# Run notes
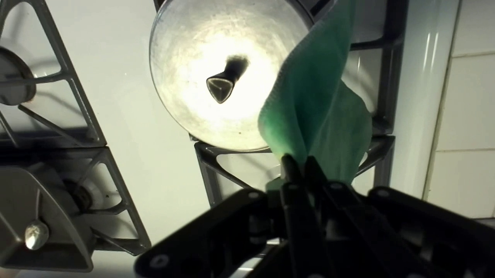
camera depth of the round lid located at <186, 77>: 10.2 inches
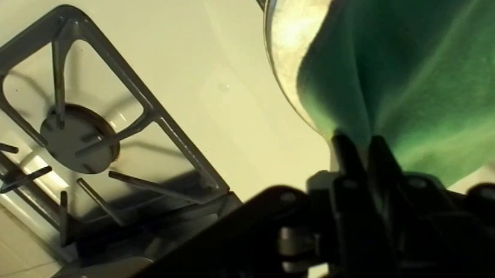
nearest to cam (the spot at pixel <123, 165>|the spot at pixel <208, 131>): The spot at pixel <208, 131>
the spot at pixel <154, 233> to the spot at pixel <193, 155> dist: 4.5 inches
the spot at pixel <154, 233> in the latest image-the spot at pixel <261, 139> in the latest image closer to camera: The spot at pixel <261, 139> in the latest image
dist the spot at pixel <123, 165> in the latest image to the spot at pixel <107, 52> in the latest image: 5.8 inches
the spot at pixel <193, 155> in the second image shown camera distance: 17.8 inches
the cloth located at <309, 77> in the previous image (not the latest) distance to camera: 6.2 inches
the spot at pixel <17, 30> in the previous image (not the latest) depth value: 14.8 inches
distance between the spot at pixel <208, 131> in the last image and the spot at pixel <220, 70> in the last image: 2.9 inches
